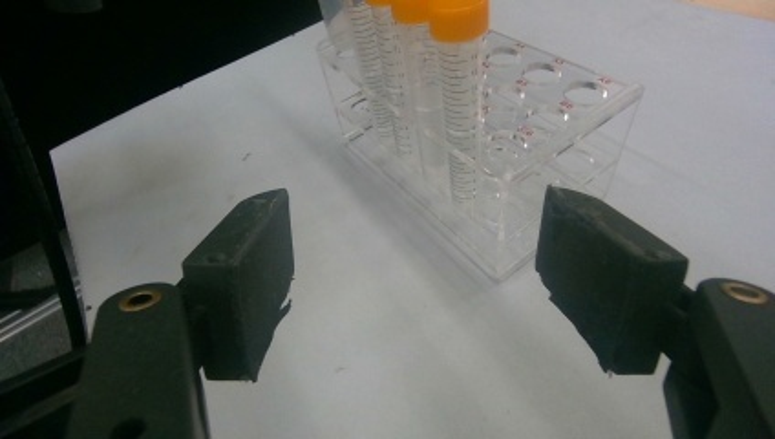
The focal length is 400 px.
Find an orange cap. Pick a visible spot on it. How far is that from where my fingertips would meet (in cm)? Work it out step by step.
Where the fingertips would meet: at (418, 242), depth ≈ 11.2 cm
Orange cap: at (459, 21), depth ≈ 13.0 cm
Ahead = object depth − fingertip depth = 13.0 − 11.2 = 1.8 cm
Right of the fingertips ≈ 1.5 cm
Down from the fingertips ≈ -7.2 cm
Distance = √(ahead² + right² + down²) = √(1.8² + 1.5² + (-7.2)²) = 7.6 cm
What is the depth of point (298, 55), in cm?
38.1
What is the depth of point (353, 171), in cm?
26.7
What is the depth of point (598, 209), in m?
0.087
